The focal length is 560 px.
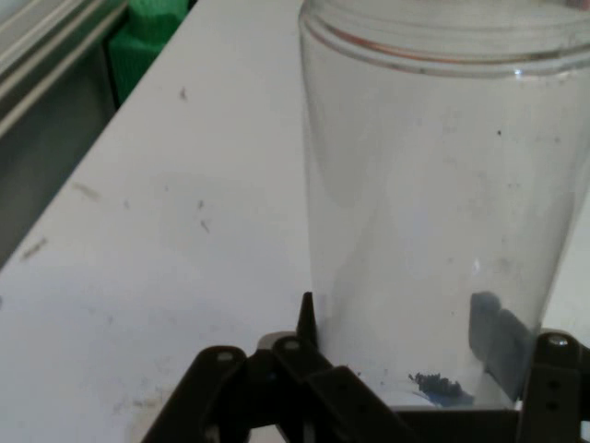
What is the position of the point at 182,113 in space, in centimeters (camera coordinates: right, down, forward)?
(-8.9, -8.5, 44.1)

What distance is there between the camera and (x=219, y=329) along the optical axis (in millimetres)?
295

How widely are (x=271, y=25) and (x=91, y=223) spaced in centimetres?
30.7

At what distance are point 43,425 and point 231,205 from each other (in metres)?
0.17

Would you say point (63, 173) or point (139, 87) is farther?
point (63, 173)

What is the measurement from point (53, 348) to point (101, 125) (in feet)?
2.06

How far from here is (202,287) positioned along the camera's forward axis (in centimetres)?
31.5

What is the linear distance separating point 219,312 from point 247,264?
0.04 metres

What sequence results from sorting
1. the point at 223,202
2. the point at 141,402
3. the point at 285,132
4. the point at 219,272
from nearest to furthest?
the point at 141,402 < the point at 219,272 < the point at 223,202 < the point at 285,132

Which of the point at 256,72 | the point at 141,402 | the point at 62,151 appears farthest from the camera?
the point at 62,151

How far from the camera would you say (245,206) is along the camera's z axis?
366 mm

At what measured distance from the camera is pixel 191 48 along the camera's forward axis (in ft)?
1.70

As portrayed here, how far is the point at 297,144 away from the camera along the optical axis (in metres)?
0.42

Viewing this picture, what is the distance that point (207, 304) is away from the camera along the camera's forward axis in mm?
307

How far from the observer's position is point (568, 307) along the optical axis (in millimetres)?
316

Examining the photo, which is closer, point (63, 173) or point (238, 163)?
point (238, 163)

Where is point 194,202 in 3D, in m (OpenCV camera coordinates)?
(-0.066, -0.012, 0.366)

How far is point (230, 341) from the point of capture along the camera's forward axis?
0.953 feet

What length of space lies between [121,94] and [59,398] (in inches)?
22.12

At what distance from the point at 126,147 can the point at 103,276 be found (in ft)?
0.40

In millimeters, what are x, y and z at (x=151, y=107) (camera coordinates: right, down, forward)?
(-114, -90, 444)

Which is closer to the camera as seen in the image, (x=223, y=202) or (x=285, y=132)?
(x=223, y=202)

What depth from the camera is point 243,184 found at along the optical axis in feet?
1.25
